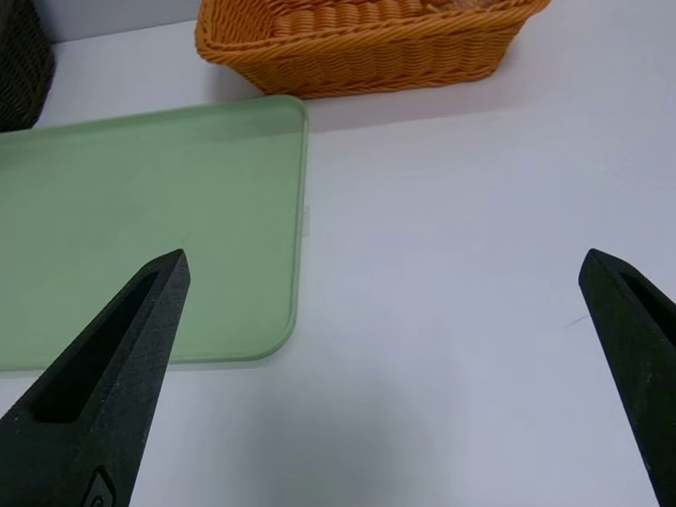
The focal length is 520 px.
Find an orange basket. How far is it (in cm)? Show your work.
Pixel: (314, 48)
Edge pixels: (197, 48), (506, 48)
Size in the image = 506 - 197 = 309 px
True size ≈ 25.8 cm
Distance = focal length · true size / size in the image = 520 · 25.8 / 309 = 43.4 cm
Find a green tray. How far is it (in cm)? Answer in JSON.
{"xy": [71, 201], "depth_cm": 49.0}
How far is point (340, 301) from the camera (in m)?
0.389
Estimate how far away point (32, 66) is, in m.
0.555
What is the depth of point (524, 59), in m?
0.473
